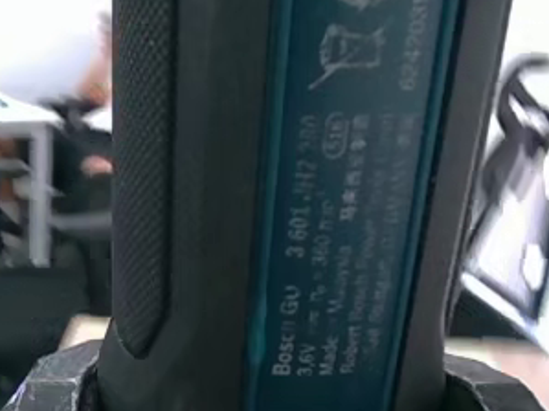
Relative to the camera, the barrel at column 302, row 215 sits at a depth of 61 millimetres.
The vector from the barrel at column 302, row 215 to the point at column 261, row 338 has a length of 11 millimetres.
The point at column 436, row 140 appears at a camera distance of 63 millimetres.
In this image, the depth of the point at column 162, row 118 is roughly 62 millimetres.
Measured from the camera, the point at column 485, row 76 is 64 millimetres away.
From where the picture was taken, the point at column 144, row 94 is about 62 millimetres away.
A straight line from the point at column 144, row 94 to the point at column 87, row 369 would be 32 millimetres long.
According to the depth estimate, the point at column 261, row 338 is 63 millimetres from the camera.
